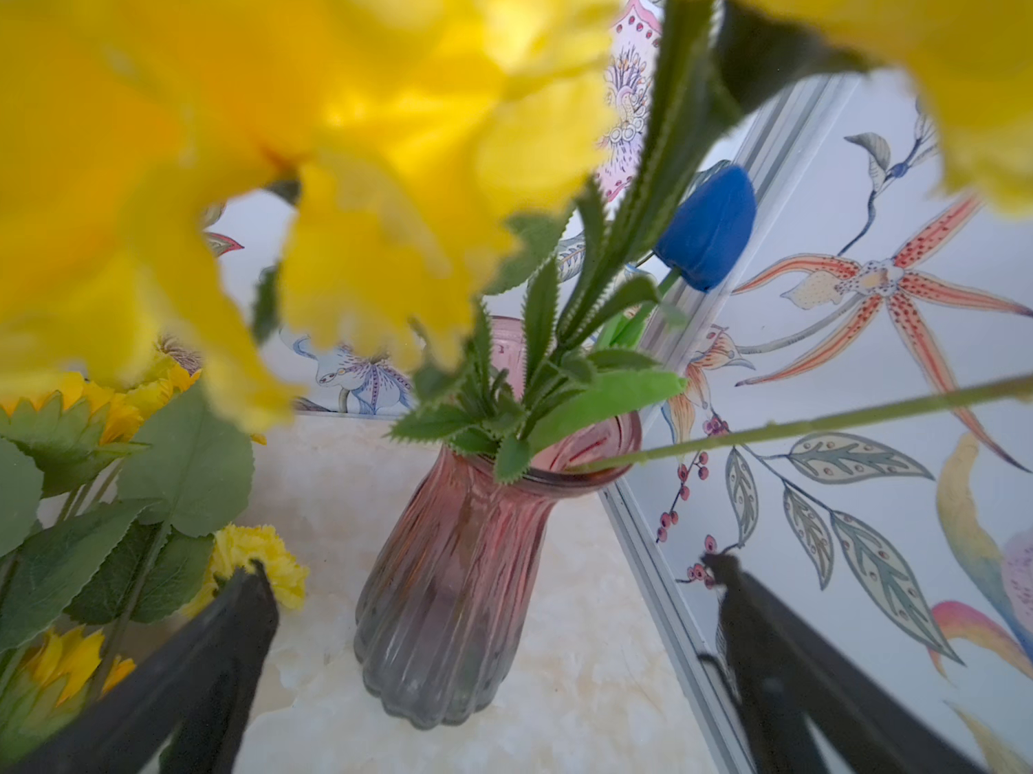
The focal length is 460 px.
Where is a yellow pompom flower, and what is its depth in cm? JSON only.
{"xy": [241, 543], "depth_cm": 27.6}
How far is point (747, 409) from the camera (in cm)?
41.4
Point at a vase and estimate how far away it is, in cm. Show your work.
Position in the image: (447, 592)
Endpoints: (409, 502), (535, 576)
Span in pixels = sqrt((535 - 409)^2 + (576 - 502)^2) = 146 px
True span: about 7.5 cm
Depth = focal length * true span / span in pixels = 460 * 7.5 / 146 = 23.6 cm
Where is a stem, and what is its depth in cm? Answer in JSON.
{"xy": [7, 566], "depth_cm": 21.5}
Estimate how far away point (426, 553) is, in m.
0.240
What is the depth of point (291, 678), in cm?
27.6
